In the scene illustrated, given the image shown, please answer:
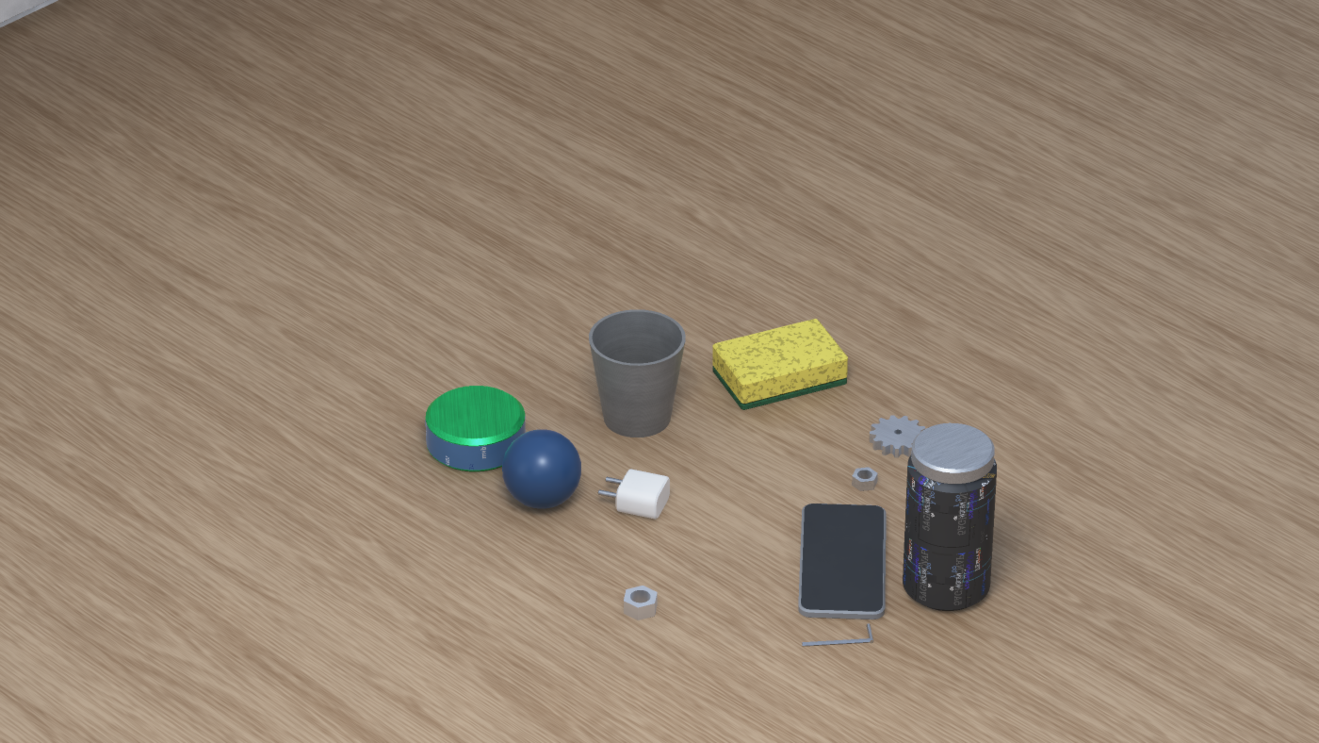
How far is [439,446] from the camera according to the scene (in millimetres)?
3900

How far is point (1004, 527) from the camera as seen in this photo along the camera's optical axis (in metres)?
3.846

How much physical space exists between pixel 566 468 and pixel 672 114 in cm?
63.3

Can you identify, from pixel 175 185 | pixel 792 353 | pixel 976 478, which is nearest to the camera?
pixel 976 478

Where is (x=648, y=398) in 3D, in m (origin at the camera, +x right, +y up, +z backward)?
(-0.009, -0.023, -3.916)

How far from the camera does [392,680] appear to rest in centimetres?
368.1

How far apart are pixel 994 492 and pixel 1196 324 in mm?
454

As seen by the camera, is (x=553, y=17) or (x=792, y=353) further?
(x=553, y=17)

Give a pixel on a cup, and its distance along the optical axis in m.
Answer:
(637,370), 3.891 m

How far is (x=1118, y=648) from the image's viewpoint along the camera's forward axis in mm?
3717

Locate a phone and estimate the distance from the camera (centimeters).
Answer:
[842,561], 379.4 centimeters

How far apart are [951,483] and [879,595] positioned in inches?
5.36

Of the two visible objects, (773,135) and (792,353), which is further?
(773,135)

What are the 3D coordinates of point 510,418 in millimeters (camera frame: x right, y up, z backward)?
(-127, -40, -3910)

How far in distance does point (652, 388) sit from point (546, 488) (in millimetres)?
147

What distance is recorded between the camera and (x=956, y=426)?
371.6 centimetres

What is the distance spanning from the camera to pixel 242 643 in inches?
146.38

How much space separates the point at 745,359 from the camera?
13.089 feet

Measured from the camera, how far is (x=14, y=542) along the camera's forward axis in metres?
3.825
